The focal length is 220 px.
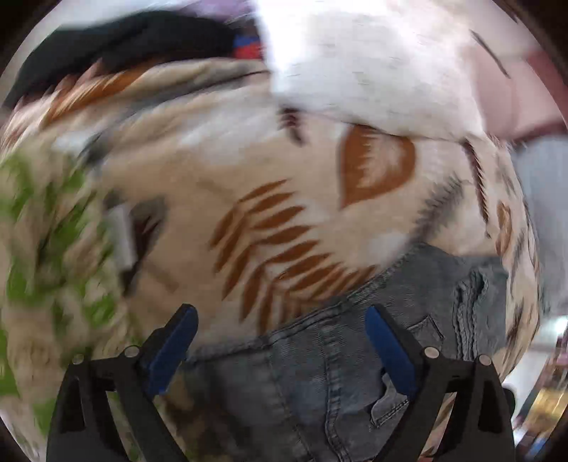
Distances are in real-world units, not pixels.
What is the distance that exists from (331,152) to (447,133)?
23.7cm

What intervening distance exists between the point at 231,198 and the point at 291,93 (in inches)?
5.22

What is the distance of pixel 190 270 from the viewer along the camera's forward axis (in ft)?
0.583

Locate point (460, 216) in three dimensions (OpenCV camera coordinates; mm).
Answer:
(281, -44, 253)

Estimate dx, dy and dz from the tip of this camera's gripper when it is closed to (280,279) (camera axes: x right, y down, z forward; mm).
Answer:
(1, -4, 61)

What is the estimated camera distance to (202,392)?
126 mm

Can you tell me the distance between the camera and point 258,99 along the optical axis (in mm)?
207

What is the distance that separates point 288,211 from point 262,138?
84mm

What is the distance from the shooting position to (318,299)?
195mm

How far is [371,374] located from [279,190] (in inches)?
7.26

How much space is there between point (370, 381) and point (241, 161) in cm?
23.0

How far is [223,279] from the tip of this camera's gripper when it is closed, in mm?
71

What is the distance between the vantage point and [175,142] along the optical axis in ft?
0.599

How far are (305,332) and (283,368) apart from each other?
0.105 ft

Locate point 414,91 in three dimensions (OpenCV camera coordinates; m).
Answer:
(0.155, -0.177, 0.169)

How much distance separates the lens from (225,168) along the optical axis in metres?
0.196

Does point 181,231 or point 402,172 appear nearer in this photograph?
point 181,231

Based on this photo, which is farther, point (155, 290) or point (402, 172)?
point (402, 172)

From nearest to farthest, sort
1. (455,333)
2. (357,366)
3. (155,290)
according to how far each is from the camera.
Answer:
(357,366)
(155,290)
(455,333)

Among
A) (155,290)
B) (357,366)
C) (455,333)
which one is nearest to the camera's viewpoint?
(357,366)

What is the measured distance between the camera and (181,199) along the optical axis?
0.184 meters

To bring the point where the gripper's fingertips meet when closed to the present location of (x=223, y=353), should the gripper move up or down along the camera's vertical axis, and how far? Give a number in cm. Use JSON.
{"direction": "down", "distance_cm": 4.5}

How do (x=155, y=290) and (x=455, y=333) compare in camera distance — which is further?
(x=455, y=333)

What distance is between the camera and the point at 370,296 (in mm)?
174

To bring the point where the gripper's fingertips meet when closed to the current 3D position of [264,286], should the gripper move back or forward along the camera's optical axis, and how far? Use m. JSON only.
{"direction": "forward", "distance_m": 0.057}

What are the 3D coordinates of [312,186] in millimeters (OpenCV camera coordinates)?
(33, -59, 214)

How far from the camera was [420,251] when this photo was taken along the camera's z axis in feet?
0.698
